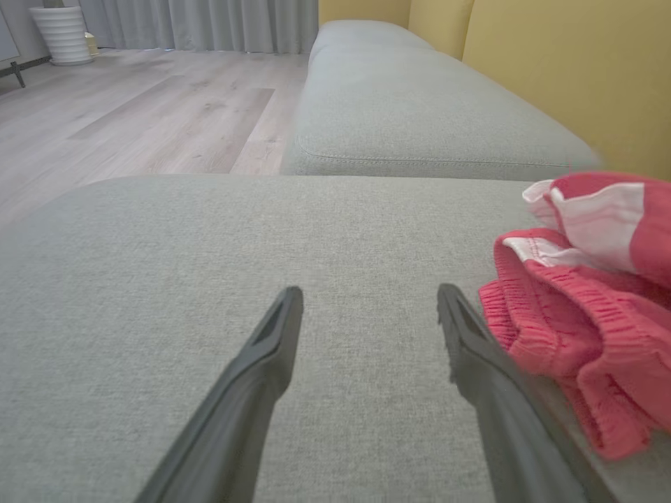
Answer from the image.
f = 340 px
Operator: The spot at [493, 33]: more than 2000mm from the lens or not? (yes/no)
Robot: No
Operator: How far from the camera would you say the spot at [461, 190] is? In mm, please. Digits only.
Robot: 349
Operator: Estimate the distance from the camera to the spot at [259, 237]. In mm, please. Digits only.
Robot: 272
